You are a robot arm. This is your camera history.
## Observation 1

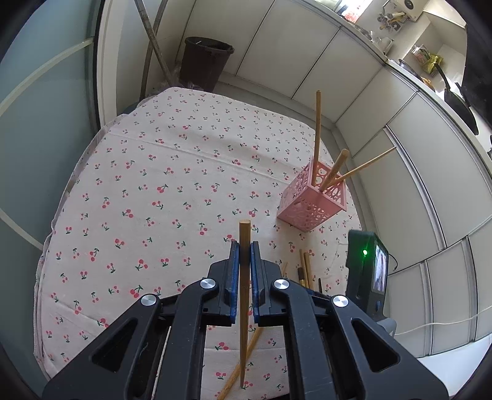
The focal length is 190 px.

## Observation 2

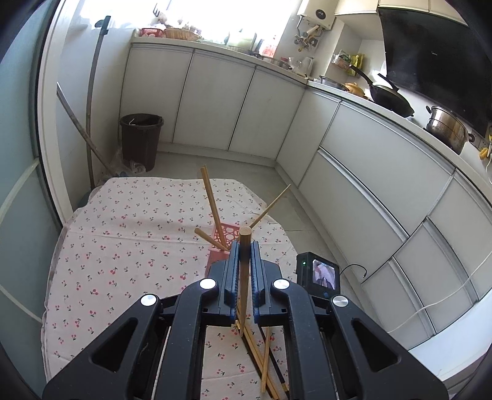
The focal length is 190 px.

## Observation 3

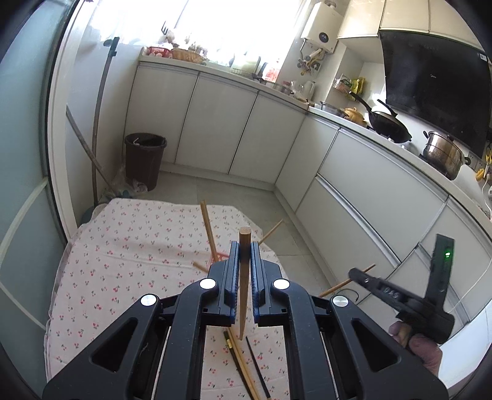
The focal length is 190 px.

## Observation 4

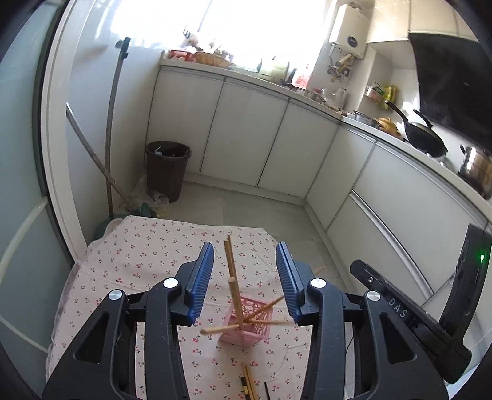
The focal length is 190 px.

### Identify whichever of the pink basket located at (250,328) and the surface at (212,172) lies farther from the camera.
surface at (212,172)

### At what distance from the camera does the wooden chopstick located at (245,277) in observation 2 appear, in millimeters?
122

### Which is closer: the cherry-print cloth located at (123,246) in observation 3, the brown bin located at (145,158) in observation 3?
cherry-print cloth

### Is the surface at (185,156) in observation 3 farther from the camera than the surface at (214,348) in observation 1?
yes

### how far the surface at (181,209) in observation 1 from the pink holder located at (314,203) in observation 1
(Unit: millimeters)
197

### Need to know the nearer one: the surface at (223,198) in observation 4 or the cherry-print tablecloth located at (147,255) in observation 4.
cherry-print tablecloth located at (147,255) in observation 4

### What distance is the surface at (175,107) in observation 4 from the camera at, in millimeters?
964

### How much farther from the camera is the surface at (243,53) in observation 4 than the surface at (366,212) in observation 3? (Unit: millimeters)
517

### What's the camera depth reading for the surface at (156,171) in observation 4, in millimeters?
887

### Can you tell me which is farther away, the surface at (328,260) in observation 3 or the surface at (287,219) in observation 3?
surface at (287,219) in observation 3

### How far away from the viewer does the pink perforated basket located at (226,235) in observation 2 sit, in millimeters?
373

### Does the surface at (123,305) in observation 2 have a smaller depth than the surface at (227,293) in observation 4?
yes

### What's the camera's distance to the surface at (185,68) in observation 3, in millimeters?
890

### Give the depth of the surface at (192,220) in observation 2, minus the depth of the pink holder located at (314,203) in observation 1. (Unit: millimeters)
201

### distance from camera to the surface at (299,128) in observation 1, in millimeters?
528

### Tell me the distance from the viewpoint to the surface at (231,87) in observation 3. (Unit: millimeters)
1033

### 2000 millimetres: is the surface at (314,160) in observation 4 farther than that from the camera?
no

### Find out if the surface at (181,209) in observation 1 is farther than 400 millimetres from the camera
no

